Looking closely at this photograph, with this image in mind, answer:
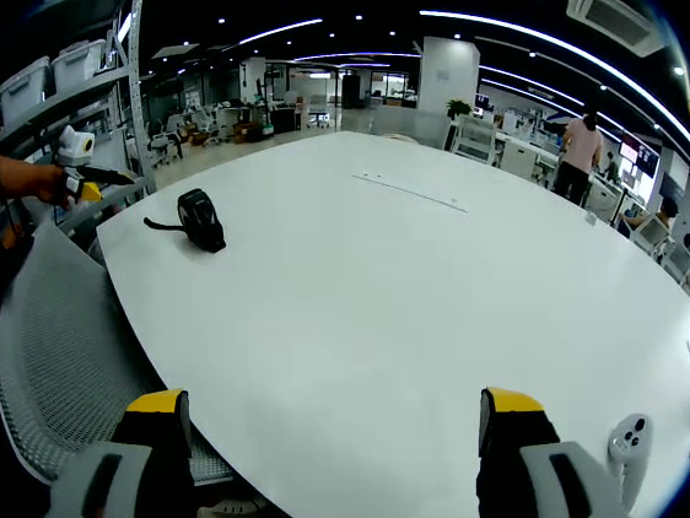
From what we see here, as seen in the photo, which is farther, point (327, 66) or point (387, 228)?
point (327, 66)

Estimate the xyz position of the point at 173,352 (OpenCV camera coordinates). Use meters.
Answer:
(-0.185, 0.100, 0.223)

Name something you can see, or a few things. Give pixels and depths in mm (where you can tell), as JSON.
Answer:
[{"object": "mesh chair", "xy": [62, 361]}, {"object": "white controller", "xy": [626, 442]}, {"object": "tape measure", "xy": [201, 219], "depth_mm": 343}]

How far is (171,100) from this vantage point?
4.04 meters

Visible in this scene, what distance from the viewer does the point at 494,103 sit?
15.498ft

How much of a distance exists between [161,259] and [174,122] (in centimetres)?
505.0

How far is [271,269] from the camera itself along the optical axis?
341 millimetres

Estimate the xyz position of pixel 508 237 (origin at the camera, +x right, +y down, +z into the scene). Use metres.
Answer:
(0.332, -0.047, 0.450)

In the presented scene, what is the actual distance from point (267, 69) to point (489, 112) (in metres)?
5.19

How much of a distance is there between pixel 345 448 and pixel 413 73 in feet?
21.68

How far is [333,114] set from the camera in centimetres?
535.8

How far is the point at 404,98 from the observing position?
510.6 cm

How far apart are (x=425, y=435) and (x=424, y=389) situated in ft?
0.15

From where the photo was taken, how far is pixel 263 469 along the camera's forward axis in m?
0.15

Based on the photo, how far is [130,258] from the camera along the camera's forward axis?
34.9cm

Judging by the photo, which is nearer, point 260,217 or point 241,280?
point 241,280

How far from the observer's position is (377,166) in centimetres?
73.1

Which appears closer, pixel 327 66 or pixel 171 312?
pixel 171 312
